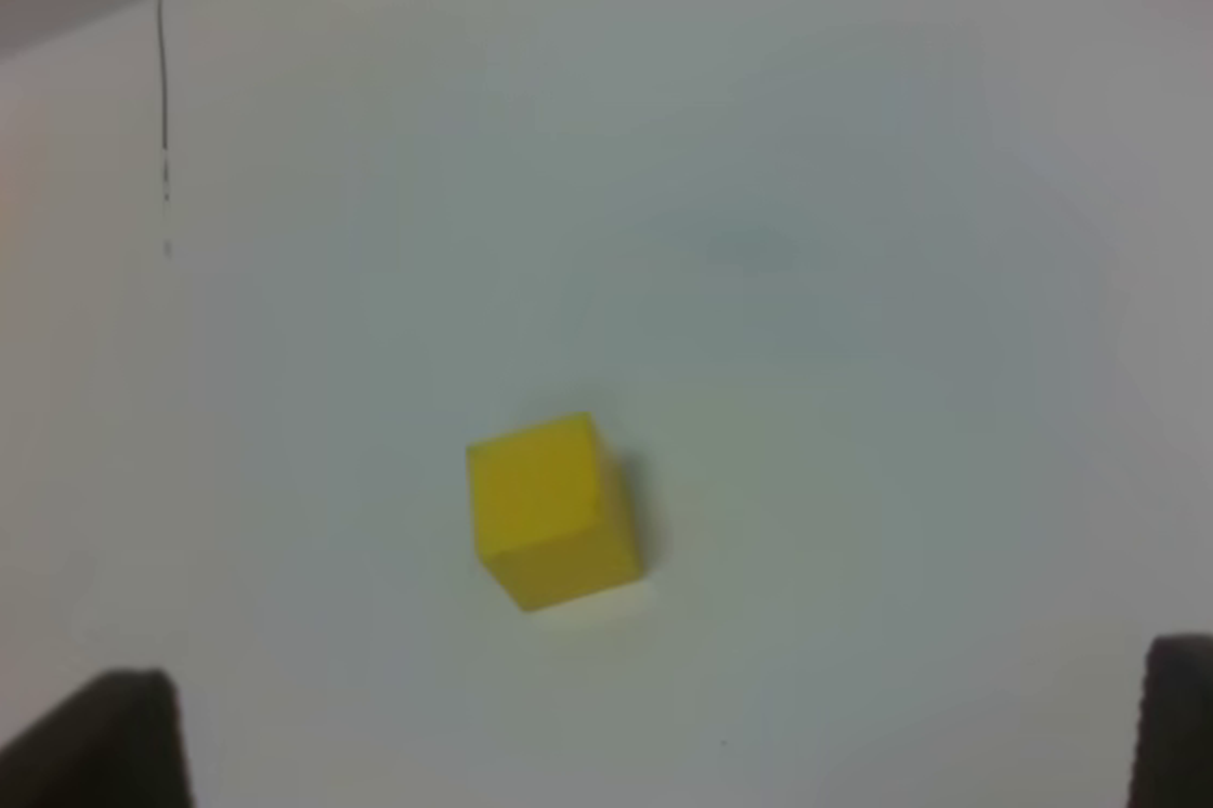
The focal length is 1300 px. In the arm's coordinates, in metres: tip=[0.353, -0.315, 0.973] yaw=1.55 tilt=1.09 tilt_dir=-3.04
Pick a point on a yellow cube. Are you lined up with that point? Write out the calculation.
Yellow cube: at (549, 510)
Spot straight below the gripper: below the picture
Gap right in the picture ≈ -0.067 m
Gap up in the picture ≈ 0.165 m
Picture right, in the arm's axes = (cos(yaw), sin(yaw)) = (cos(1.55), sin(1.55)) = (0.021, 1.000)
Picture up, in the arm's axes = (-sin(yaw), cos(yaw)) = (-1.000, 0.021)
Move = gap right × picture right + gap up × picture up = -0.067 × (0.021, 1.000) + 0.165 × (-1.000, 0.021) = (-0.166, -0.064) m
Target = tip + move = (0.353, -0.315) + (-0.166, -0.064) = (0.187, -0.379) m
Distance to move = √((-0.166)² + (-0.064)²) = 0.178 m
Lined up (within 0.02 m)? 0.178 ≥ 0.02, so no
